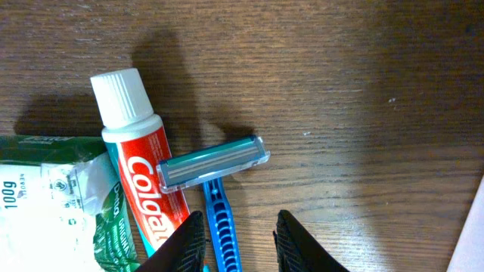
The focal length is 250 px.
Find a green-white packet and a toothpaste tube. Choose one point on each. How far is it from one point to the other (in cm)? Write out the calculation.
Green-white packet: at (66, 233), depth ≈ 9.4 cm
Toothpaste tube: at (133, 131), depth ≈ 8.5 cm
Offset in the image plane ≈ 5.0 cm
Depth offset = 9.4 - 8.5 = 0.9 cm
Total distance = sqrt(offset in the image plane^2 + depth offset^2) = sqrt(5.0^2 + 0.9^2) = 5.1 cm
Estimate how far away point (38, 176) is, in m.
0.09
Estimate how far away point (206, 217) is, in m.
0.12
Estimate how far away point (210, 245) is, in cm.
12.7
